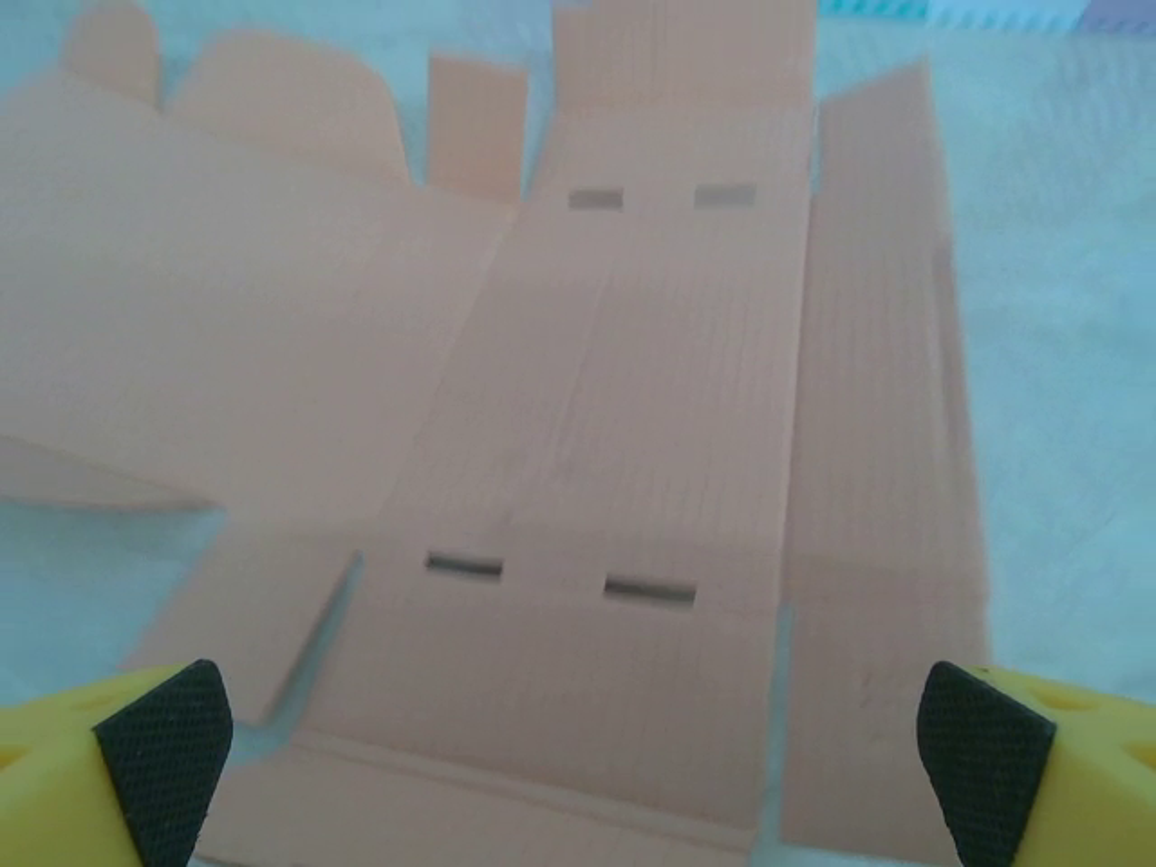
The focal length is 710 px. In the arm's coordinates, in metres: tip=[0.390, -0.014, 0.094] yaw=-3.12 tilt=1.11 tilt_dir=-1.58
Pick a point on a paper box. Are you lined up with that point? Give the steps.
Paper box: at (616, 418)
Spot straight below the gripper: (547, 808)
Offset right in the picture ≈ 0.018 m
Offset up in the picture ≈ 0.104 m
Picture right, in the arm's axes = (cos(yaw), sin(yaw)) = (cos(-3.12), sin(-3.12)) = (-1.000, -0.022)
Picture up, in the arm's axes = (-sin(yaw), cos(yaw)) = (0.022, -1.000)
Move = offset right × picture right + offset up × picture up = 0.018 × (-1.000, -0.022) + 0.104 × (0.022, -1.000) = (-0.016, -0.104) m
New position = tip + move = (0.390, -0.014) + (-0.016, -0.104) = (0.374, -0.118) m
Distance to move = √((-0.016)² + (-0.104)²) = 0.105 m
Lined up (within 0.02 m)? 0.105 ≥ 0.02, so no
